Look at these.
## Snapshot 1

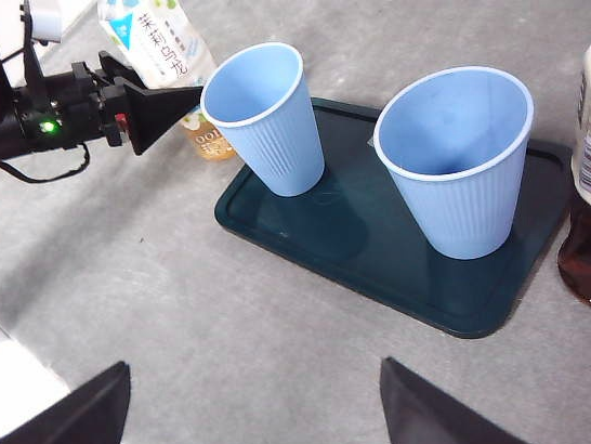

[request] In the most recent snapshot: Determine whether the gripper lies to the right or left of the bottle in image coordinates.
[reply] left
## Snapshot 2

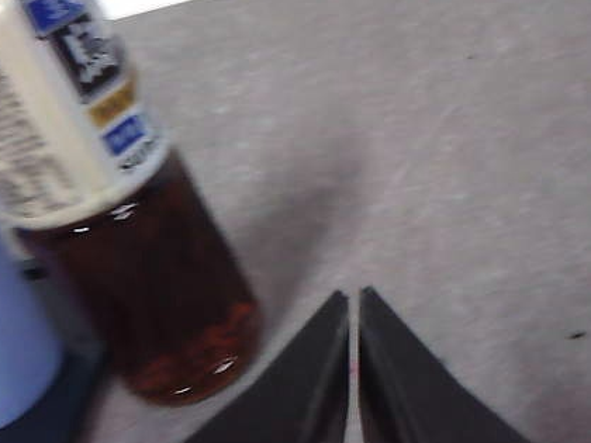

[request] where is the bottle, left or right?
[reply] left
